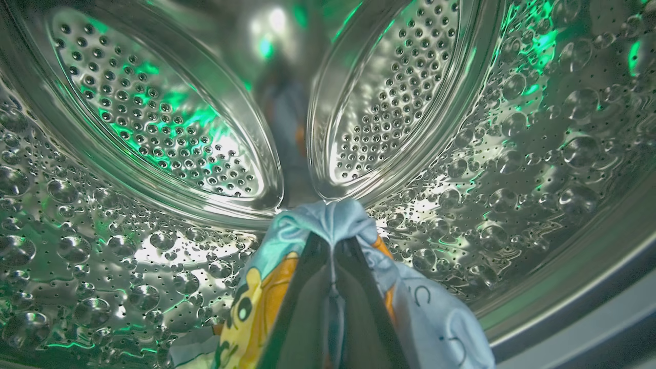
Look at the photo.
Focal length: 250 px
The spot at pixel (487,246) — depth? Report lengths in centimeters. A rough figure will do. Answer: 25 cm
what depth is the spot at pixel (64,304) at
Report lengths in centimeters. A rough figure will do. Answer: 19 cm
In three-dimensional space, how far apart are the spot at pixel (427,170) and the spot at pixel (269,176)? Report lengths in centimeters. A rough figure will do. Answer: 22 cm
Estimate how far from the lens the spot at pixel (378,191) is. Report lengths in centimeters. A rough figure will do. Answer: 39 cm
If you measured from the camera, would the spot at pixel (427,170) or the spot at pixel (590,146) be closer? Answer: the spot at pixel (590,146)
Depth of the spot at pixel (482,222) from the viewer? Report lengths in centimeters. A rough figure will do. Answer: 27 cm
How far are the spot at pixel (590,146) and the spot at pixel (482,222) from each other? Report lengths in centimeters. A rough figure will do. Answer: 11 cm
